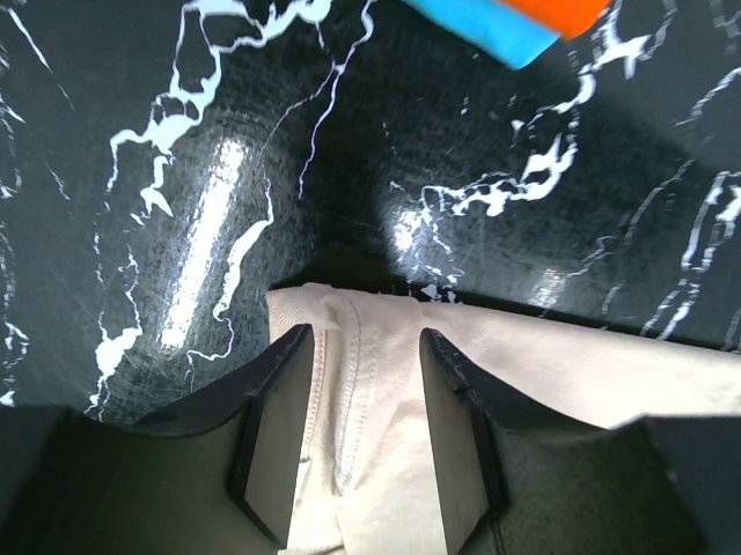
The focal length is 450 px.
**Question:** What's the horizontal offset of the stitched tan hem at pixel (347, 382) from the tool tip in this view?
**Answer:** Left: 0.007 m

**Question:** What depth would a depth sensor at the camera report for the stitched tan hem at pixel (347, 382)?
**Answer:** Approximately 0.171 m

